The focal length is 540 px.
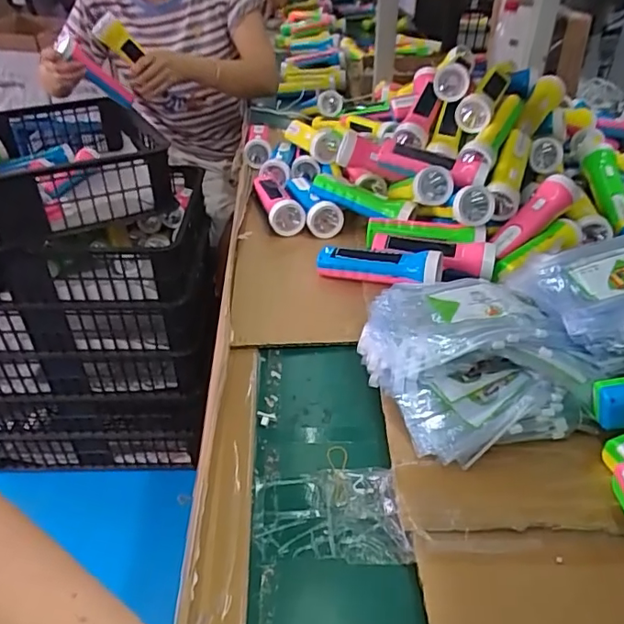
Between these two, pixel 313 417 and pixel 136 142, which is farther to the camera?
pixel 136 142

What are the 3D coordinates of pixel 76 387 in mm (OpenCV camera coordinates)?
(-520, 167, 1190)

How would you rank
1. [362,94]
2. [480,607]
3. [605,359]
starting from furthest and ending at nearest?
[362,94], [605,359], [480,607]

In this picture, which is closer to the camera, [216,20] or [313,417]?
[313,417]

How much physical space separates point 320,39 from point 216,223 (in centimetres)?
75.1

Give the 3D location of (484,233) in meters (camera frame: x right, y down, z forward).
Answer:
(0.233, -0.106, 0.730)

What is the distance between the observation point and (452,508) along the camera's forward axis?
0.441 m

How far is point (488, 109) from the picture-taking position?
0.793 m

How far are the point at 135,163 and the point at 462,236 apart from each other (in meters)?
0.645

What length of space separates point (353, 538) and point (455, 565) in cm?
8.2

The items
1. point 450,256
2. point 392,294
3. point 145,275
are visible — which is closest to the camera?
point 392,294

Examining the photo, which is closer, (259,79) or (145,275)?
(145,275)

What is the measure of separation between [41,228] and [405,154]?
2.187 feet

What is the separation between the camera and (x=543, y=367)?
502 millimetres

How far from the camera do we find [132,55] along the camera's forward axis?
1.143 metres

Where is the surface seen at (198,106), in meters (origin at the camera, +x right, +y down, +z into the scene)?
(-0.269, -0.487, 1.278)

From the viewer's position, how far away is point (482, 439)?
0.472 meters

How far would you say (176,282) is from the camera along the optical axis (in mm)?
1037

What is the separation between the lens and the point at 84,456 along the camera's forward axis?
1.321 metres

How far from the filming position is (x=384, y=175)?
33.53 inches

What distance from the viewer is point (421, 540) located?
426 mm

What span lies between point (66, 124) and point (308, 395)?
1053mm

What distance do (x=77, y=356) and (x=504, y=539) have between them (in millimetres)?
960
